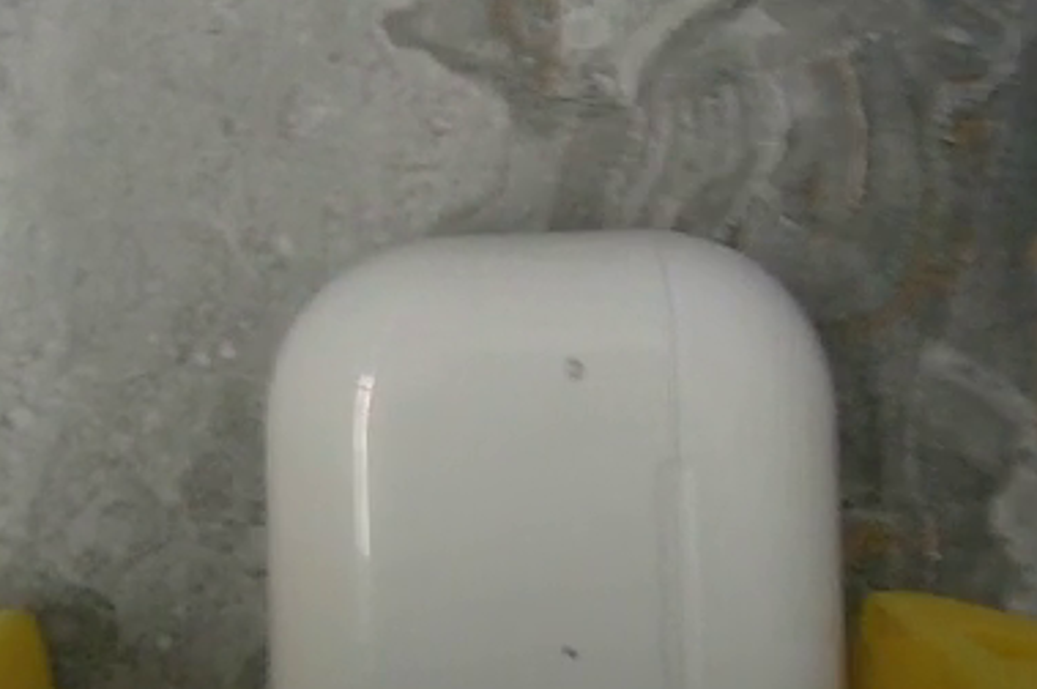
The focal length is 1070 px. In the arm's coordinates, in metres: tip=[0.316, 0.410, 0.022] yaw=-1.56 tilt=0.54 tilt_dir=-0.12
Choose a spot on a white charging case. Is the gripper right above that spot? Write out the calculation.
White charging case: pixel (554, 564)
Where the gripper would land: (446, 653)
Gap right in the image ≈ 0.006 m
Gap up in the image ≈ 0.012 m
Image right, in the arm's axes = (cos(yaw), sin(yaw)) = (cos(-1.56), sin(-1.56)) = (0.011, -1.000)
Image up, in the arm's axes = (-sin(yaw), cos(yaw)) = (1.000, 0.011)
Move = gap right × image right + gap up × image up = 0.006 × (0.011, -1.000) + 0.012 × (1.000, 0.011) = (0.012, -0.006) m
Goal = tip + move = (0.316, 0.410) + (0.012, -0.006) = (0.328, 0.404) m
Distance to move = √(0.012² + (-0.006)²) = 0.013 m
Lined up (within 0.02 m)? 0.013 < 0.02, so yes
